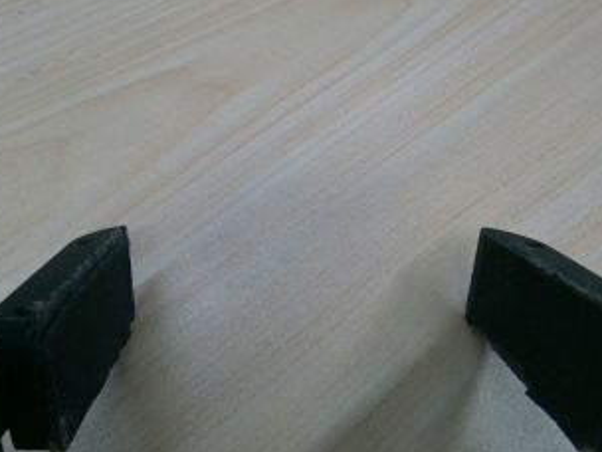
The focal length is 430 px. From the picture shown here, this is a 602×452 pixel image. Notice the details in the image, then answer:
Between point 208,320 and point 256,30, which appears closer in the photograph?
point 208,320

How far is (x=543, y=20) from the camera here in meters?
0.166

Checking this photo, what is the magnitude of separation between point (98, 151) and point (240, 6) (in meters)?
0.078

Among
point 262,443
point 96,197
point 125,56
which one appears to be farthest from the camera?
point 125,56

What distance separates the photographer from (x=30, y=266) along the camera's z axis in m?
0.109

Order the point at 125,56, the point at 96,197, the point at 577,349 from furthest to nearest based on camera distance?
1. the point at 125,56
2. the point at 96,197
3. the point at 577,349

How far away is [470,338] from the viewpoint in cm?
11.1

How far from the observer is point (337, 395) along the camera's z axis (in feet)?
0.335

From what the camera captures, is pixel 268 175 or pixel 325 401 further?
pixel 268 175

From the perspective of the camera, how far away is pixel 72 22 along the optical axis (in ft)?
0.489

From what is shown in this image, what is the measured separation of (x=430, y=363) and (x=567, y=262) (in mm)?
41

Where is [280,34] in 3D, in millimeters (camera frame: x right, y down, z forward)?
(-8, -68, 153)

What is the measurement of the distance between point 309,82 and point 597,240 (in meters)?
0.096

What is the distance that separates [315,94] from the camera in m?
0.142

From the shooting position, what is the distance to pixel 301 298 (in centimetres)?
11.1

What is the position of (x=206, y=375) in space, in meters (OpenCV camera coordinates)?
(-0.023, 0.036, 0.101)

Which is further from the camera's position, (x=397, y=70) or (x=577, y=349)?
(x=397, y=70)

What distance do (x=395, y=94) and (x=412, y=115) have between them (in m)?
0.010

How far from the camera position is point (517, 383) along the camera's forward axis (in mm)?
107

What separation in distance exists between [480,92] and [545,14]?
0.051 m

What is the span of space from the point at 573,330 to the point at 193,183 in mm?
95

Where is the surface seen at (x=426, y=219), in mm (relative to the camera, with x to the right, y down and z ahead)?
(35, -2, 125)

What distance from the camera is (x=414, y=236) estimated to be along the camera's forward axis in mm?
122
